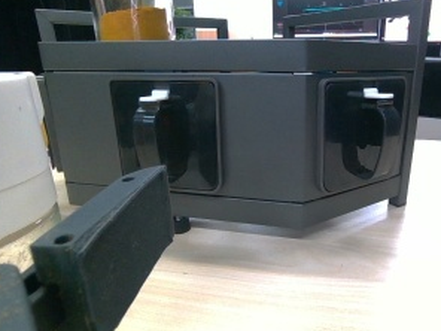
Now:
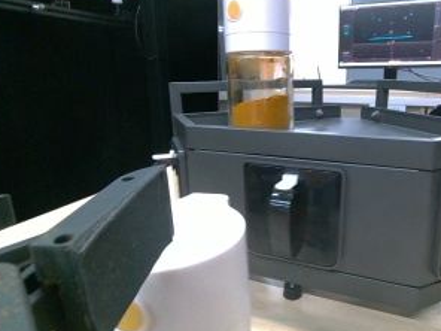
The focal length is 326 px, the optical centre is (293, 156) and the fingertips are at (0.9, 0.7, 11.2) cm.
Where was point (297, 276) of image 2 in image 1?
[181, 206]
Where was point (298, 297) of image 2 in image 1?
[187, 230]
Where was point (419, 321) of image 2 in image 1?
[308, 240]
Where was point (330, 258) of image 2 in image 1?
[211, 181]
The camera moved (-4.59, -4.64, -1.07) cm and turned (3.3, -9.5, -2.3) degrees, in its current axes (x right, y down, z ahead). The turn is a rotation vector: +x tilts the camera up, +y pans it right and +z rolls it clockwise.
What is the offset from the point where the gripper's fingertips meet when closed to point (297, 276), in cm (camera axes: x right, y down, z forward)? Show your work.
Same point in image 1: (181, 206)
Lens distortion: small
Corrected for the turn = (181, 206) rotated by (-3.3, 9.5, 2.3) degrees = (236, 220)
Parallax in x = 236 - 297 = -61 px
Pixels from centre = 236 - 293 = -57 px
Depth = (focal length × move right - pixels from centre × move ahead) / parallax = (326 × (-4.59) - (-57) × (-1.07)) / (-61) = (-1496.34 - 60.99) / (-61) = -1557.33 / (-61) = 25.5 cm
Right of the camera = (x - centre x) × depth / focal length = (297 - 293) × 25.5 / 326 = 0.3 cm
Down from the camera = (y - centre y) × depth / focal length = (276 - 156) × 25.5 / 326 = 9.4 cm
From the fingertips = (right, down, depth) - fingertips = (0.3, 9.4, 25.5) - (0.9, 0.7, 11.2) = (-0.6, 8.7, 14.3) cm
Between the fingers? no
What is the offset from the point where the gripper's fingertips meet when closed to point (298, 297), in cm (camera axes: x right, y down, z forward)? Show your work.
Same point in image 1: (187, 230)
Lens distortion: small
Corrected for the turn = (187, 230) rotated by (-3.3, 9.5, 2.3) degrees = (240, 244)
Parallax in x = 240 - 298 = -58 px
Pixels from centre = 240 - 293 = -53 px
Depth = (focal length × move right - pixels from centre × move ahead) / parallax = (326 × (-4.59) - (-53) × (-1.07)) / (-58) = (-1496.34 - 56.71) / (-58) = -1553.05 / (-58) = 26.8 cm
Right of the camera = (x - centre x) × depth / focal length = (298 - 293) × 26.8 / 326 = 0.4 cm
Down from the camera = (y - centre y) × depth / focal length = (297 - 156) × 26.8 / 326 = 11.6 cm
From the fingertips = (right, down, depth) - fingertips = (0.4, 11.6, 26.8) - (0.9, 0.7, 11.2) = (-0.5, 10.9, 15.6) cm
Between the fingers? no
